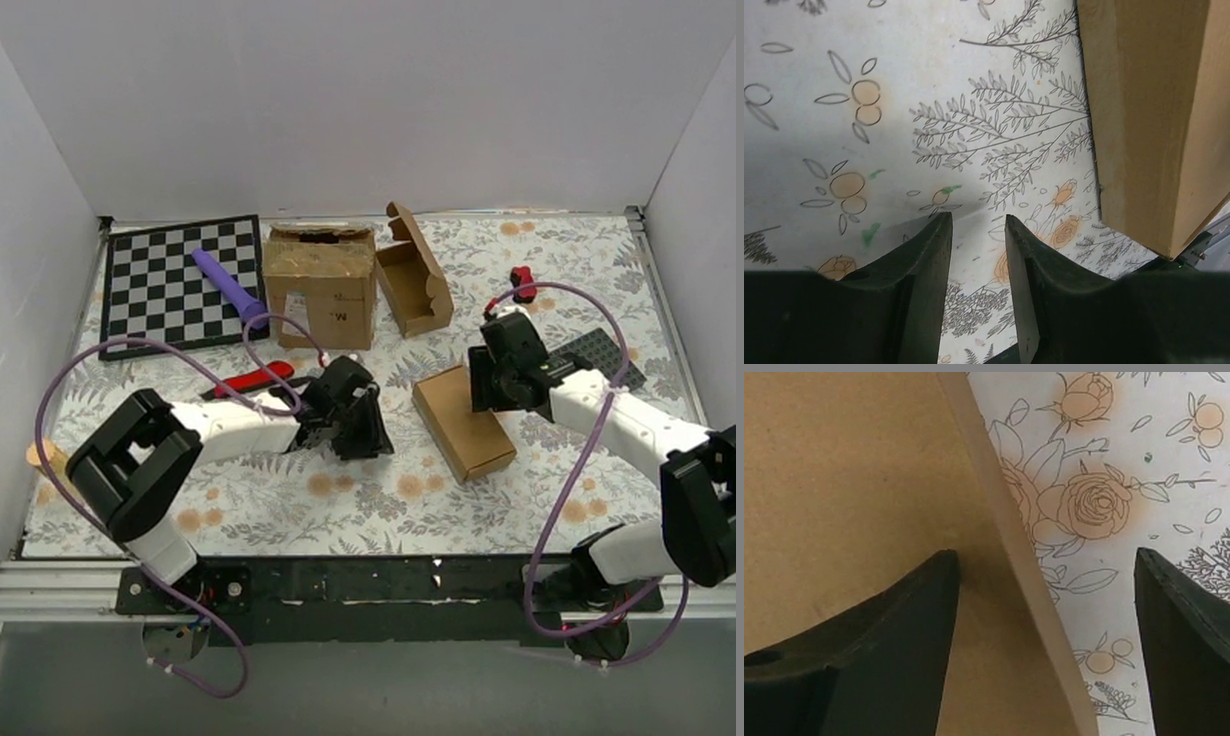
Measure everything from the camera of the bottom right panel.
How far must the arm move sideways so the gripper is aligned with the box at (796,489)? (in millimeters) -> left by 68 mm
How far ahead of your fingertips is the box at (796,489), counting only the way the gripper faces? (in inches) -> around 0.5 in
